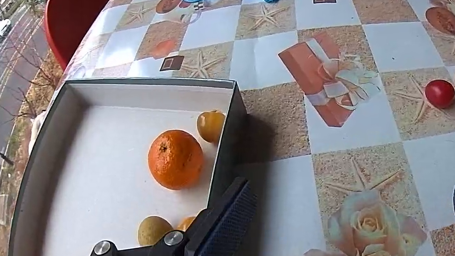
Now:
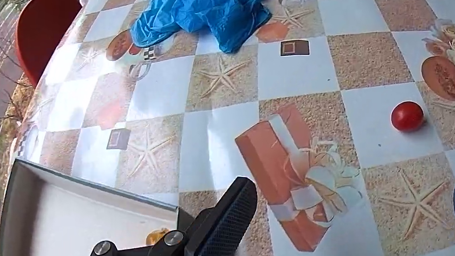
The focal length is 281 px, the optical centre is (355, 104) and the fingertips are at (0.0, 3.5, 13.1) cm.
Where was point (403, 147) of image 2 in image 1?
[411, 61]
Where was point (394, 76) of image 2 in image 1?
[404, 17]
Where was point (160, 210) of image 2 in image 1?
[218, 91]
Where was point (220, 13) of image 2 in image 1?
out of view
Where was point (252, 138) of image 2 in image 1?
[292, 52]
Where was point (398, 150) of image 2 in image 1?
[408, 62]
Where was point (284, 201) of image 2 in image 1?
[318, 92]
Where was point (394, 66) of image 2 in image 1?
[404, 11]
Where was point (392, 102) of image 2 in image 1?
[402, 33]
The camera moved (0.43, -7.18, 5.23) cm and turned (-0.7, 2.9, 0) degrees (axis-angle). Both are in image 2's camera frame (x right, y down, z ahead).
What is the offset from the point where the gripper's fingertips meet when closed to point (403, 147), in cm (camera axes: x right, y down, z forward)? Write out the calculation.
Match in image 1: (411, 61)
Lens distortion: small
With the camera's turn undone = (411, 61) rotated by (0.7, -2.9, 0) degrees = (396, 58)
Parallax in y = 58 - 147 = -89 px
Pixels from centre = 58 - 104 = -46 px
Depth = (focal length · move down - pixels from centre · move ahead) / parallax = (281 · (-7.18) - (-46) · 5.23) / (-89) = (-2017.58 - (-240.58)) / (-89) = -1777 / (-89) = 20.0 cm
Right of the camera = (x - centre x) · depth / focal length = (403 - 355) · 20.0 / 281 = 3.4 cm
Down from the camera = (y - centre y) · depth / focal length = (147 - 104) · 20.0 / 281 = 3.1 cm
Offset = (right, down, depth) - fingertips = (3.4, 3.1, 20.0) - (0.0, 3.5, 13.1) = (3.4, -0.4, 6.9) cm
Is that point where the fingertips would close? no
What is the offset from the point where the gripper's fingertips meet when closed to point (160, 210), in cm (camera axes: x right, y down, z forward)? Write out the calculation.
Match in image 1: (218, 91)
Lens distortion: too large to triangulate
Depth by eye ≈ 12.2 cm
Right of the camera ≈ -11.0 cm
Down from the camera ≈ 6.0 cm
Offset = (right, down, depth) - fingertips = (-11.0, 6.0, 12.2) - (0.0, 3.5, 13.1) = (-11.0, 2.5, -0.9) cm
Is that point where the fingertips would close? no
